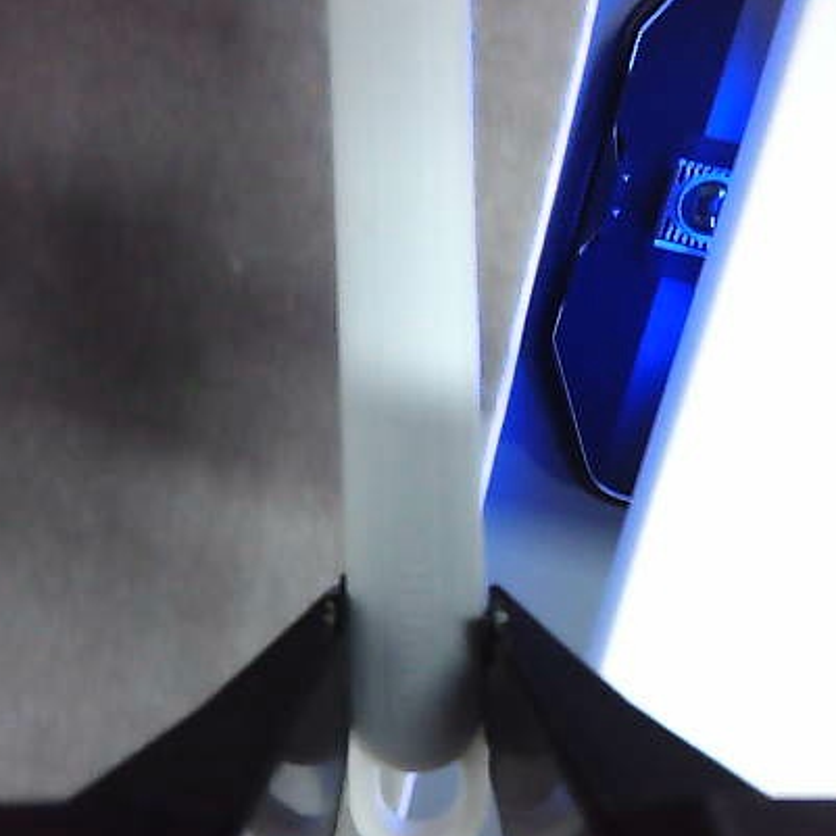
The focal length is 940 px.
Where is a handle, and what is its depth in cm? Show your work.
Pixel: (407, 347)
Edge pixels: (340, 350), (478, 346)
Size in pixels = sqrt((478 - 340)^2 + (350 - 346)^2) = 138 px
Real size: about 1.7 cm
Distance = focal length * real size / size in pixels = 940 * 1.7 / 138 = 11.6 cm
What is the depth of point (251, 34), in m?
0.221
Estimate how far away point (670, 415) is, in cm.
23.2
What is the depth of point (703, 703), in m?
0.238
